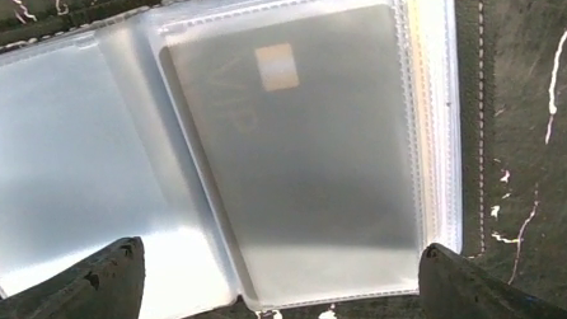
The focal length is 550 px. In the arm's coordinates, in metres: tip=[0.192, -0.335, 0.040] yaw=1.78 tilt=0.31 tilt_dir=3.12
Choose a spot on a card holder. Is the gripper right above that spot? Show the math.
Card holder: at (284, 174)
Where the gripper would land: (277, 238)
Gap right in the image: about 0.002 m
Gap up in the image: about 0.022 m
Image right, in the arm's axes = (cos(yaw), sin(yaw)) = (cos(1.78), sin(1.78)) = (-0.208, 0.978)
Image up, in the arm's axes = (-sin(yaw), cos(yaw)) = (-0.978, -0.208)
Move = gap right * image right + gap up * image up = 0.002 * (-0.208, 0.978) + 0.022 * (-0.978, -0.208) = (-0.022, -0.003) m
Target = tip + move = (0.192, -0.335) + (-0.022, -0.003) = (0.170, -0.338) m
Distance to move = sqrt((-0.022)^2 + (-0.003)^2) = 0.022 m
Lined up (within 0.02 m)? 0.022 >= 0.02, so no
